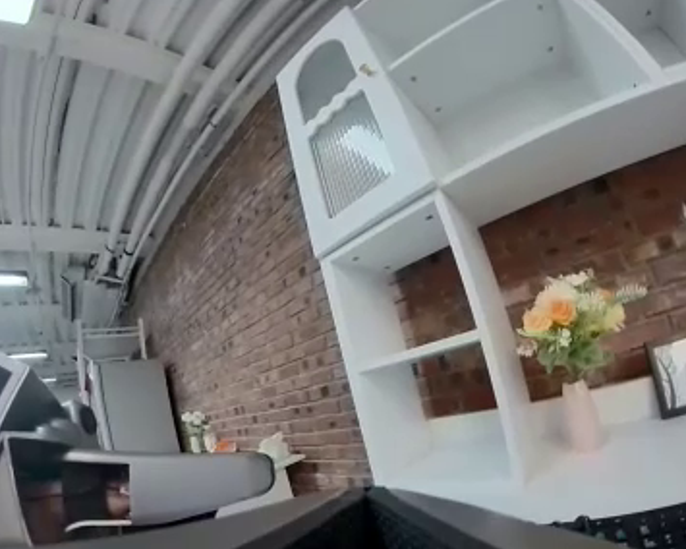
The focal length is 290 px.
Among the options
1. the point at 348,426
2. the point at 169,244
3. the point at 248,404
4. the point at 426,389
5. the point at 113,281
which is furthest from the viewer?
the point at 113,281

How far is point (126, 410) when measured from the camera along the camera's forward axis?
1.674m

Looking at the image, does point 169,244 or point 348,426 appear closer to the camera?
point 348,426

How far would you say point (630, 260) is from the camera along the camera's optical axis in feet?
1.555

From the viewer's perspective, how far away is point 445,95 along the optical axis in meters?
0.658

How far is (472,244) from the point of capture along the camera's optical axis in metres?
0.510

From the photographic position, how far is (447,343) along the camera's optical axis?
1.408 ft

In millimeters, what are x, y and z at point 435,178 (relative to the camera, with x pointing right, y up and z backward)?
(148, 161, -471)

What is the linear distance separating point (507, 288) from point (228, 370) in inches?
54.10

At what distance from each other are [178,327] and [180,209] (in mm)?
899

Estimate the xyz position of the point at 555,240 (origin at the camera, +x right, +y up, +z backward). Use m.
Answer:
(0.483, 0.099, -0.588)

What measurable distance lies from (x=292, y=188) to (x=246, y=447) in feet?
4.147

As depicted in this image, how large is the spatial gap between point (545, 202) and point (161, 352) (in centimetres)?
275.4

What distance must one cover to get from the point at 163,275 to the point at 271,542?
272.0 cm

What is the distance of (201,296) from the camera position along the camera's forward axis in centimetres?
173.9

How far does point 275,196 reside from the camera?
1314 mm

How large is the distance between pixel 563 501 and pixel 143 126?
2698 mm

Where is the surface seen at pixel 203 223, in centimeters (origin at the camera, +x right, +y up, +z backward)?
(-87.8, 34.6, -182.5)

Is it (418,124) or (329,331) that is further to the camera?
(329,331)

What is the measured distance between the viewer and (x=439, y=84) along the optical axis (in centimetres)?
62.5

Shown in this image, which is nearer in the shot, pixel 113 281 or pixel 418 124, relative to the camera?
pixel 418 124

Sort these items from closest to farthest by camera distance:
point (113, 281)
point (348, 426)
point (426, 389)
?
point (426, 389) → point (348, 426) → point (113, 281)

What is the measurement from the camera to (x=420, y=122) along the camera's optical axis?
1.946 feet
